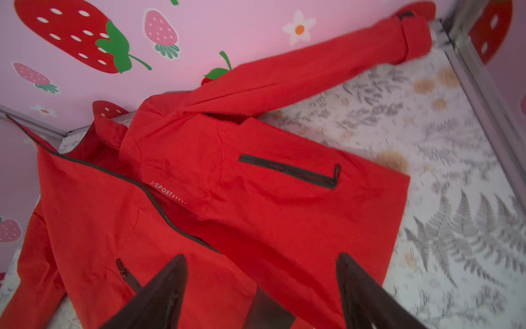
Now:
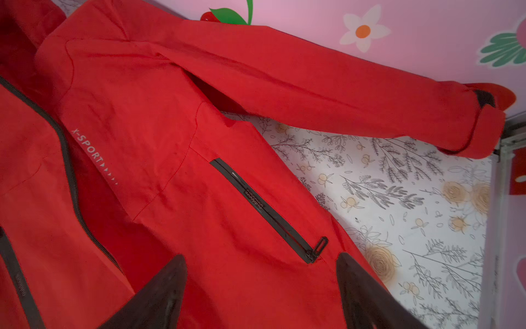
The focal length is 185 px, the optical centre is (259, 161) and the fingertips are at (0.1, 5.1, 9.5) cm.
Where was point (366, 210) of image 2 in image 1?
[362, 133]
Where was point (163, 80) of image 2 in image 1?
[192, 125]
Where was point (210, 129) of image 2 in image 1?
[231, 138]
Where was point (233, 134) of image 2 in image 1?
[246, 133]
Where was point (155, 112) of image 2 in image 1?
[193, 148]
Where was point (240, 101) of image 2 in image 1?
[242, 111]
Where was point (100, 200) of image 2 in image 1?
[179, 214]
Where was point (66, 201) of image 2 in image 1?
[161, 222]
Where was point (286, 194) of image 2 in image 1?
[297, 152]
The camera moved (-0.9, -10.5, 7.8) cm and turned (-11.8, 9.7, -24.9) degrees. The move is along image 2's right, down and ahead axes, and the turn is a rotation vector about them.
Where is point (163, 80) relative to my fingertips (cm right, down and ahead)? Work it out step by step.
Same point in image 1: (192, 125)
Lens distortion: small, but non-square pixels can throw off triangulation
Depth by eye ≈ 25.2 cm
Right of the camera ≈ -13.2 cm
Down from the camera ≈ -10.4 cm
Offset = (right, down, depth) - fingertips = (-13.2, -10.4, 25.2) - (0.1, 5.1, 9.5) = (-13.3, -15.5, 15.7) cm
Between the fingers? no
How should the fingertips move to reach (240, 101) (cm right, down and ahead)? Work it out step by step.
Same point in image 1: (242, 111)
Lens distortion: small
With the camera's turn undone = (242, 111) rotated by (11.8, -9.7, 24.9) degrees = (242, 57)
Shift in y = 57 - 101 = -44 px
Pixels from centre = 57 - 161 = -104 px
Depth = (focal length × move down - pixels from centre × move ahead) / shift = (185 × (-10.5) - (-104) × 7.8) / (-44) = (-1942.5 - (-811.2)) / (-44) = -1131.3 / (-44) = 25.7 cm
Right of the camera ≈ -2.7 cm
Down from the camera ≈ -7.9 cm
Offset = (right, down, depth) - fingertips = (-2.7, -7.9, 25.7) - (0.1, 5.1, 9.5) = (-2.8, -13.0, 16.2) cm
Between the fingers? no
